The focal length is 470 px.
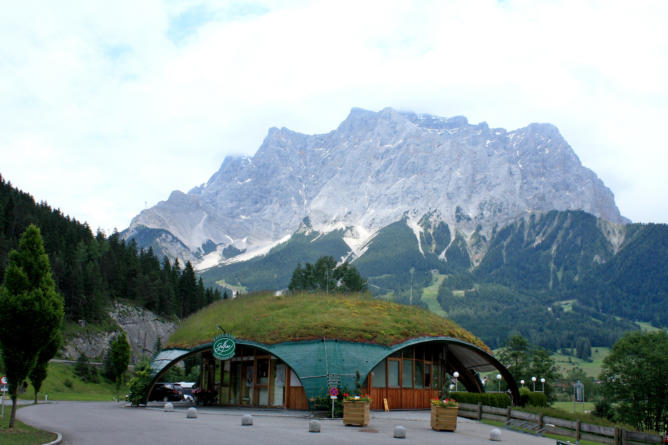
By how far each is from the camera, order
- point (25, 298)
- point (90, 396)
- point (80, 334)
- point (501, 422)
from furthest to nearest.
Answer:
1. point (80, 334)
2. point (90, 396)
3. point (501, 422)
4. point (25, 298)

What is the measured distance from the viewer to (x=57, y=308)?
18.5 meters

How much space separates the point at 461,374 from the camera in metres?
34.7

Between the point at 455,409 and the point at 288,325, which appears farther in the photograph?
the point at 288,325

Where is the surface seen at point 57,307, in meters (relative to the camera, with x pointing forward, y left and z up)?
(18.52, 10.91, -3.37)

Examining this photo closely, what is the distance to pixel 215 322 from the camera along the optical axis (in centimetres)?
2931

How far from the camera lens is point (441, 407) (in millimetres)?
18953

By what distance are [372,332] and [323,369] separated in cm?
376

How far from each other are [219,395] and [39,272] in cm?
1452

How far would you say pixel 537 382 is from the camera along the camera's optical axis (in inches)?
2232

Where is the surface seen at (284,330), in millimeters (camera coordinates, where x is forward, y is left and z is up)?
(25641, 2697, -5924)

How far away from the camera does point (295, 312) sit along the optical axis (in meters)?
28.1

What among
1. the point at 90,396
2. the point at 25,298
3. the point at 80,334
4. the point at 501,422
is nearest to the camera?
the point at 25,298

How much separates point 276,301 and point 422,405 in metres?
11.1

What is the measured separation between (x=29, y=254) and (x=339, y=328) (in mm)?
14981

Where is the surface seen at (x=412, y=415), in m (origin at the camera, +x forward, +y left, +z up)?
(24.00, -4.05, -9.90)

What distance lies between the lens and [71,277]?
237 feet

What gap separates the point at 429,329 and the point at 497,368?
5.89 metres

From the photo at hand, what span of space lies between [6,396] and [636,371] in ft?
208

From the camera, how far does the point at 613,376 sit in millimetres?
56094

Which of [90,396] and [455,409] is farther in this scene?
[90,396]

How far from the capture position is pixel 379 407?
83.7ft

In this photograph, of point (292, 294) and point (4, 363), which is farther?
point (292, 294)
